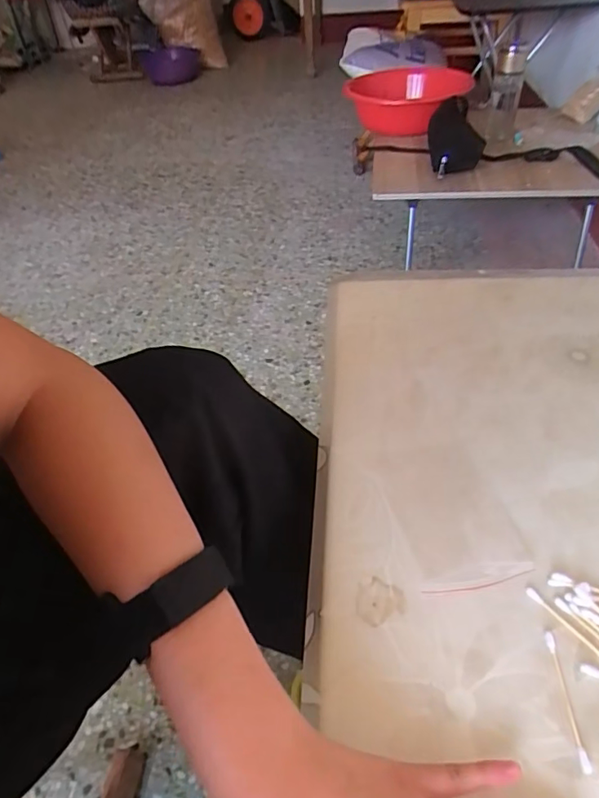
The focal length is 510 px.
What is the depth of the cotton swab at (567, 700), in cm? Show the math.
Edges: (546, 629), (588, 776)
Actual span ≈ 8.6 cm
Span in the image = √((588 - 546)² + (776 - 629)²) = 153 px
Depth = focal length · actual span / span in the image = 510 · 8.6 / 153 = 28.7 cm
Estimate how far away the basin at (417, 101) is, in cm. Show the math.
Edges: (342, 90), (474, 82)
Actual span ≈ 38.8 cm
Span in the image = √((474 - 342)² + (90 - 82)²) = 132 px
Depth = focal length · actual span / span in the image = 510 · 38.8 / 132 = 149.9 cm
